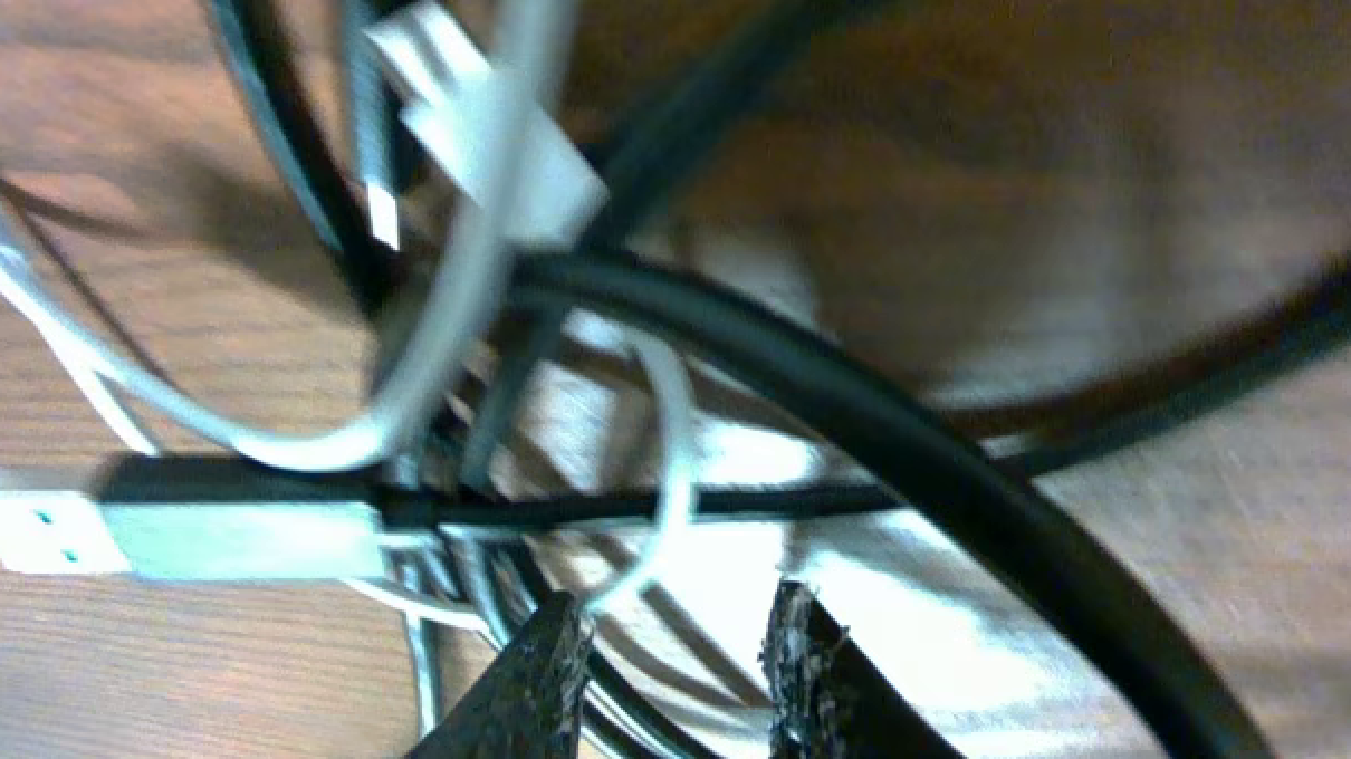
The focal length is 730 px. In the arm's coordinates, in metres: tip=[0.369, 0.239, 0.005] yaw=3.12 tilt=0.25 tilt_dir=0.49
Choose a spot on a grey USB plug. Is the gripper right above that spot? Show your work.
Grey USB plug: at (202, 536)
Spot straight below the gripper: (683, 579)
Gap right in the image ~ -0.065 m
Gap up in the image ~ 0.010 m
Image right, in the arm's axes = (cos(yaw), sin(yaw)) = (cos(3.12), sin(3.12)) = (-1.000, 0.022)
Image up, in the arm's axes = (-sin(yaw), cos(yaw)) = (-0.022, -1.000)
Move = gap right * image right + gap up * image up = -0.065 * (-1.000, 0.022) + 0.010 * (-0.022, -1.000) = (0.065, -0.011) m
Goal = tip + move = (0.369, 0.239) + (0.065, -0.011) = (0.434, 0.228) m
Length of the move = sqrt(0.065**2 + (-0.011)**2) = 0.066 m
Lined up (within 0.02 m)? 0.066 >= 0.02, so no
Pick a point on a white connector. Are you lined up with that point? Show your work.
White connector: at (478, 121)
Spot straight below the gripper: (683, 579)
Gap right in the image ~ -0.021 m
Gap up in the image ~ 0.066 m
Image right, in the arm's axes = (cos(yaw), sin(yaw)) = (cos(3.12), sin(3.12)) = (-1.000, 0.022)
Image up, in the arm's axes = (-sin(yaw), cos(yaw)) = (-0.022, -1.000)
Move = gap right * image right + gap up * image up = -0.021 * (-1.000, 0.022) + 0.066 * (-0.022, -1.000) = (0.020, -0.066) m
Goal = tip + move = (0.369, 0.239) + (0.020, -0.066) = (0.389, 0.173) m
Length of the move = sqrt(0.020**2 + (-0.066)**2) = 0.069 m
Lined up (within 0.02 m)? 0.069 >= 0.02, so no
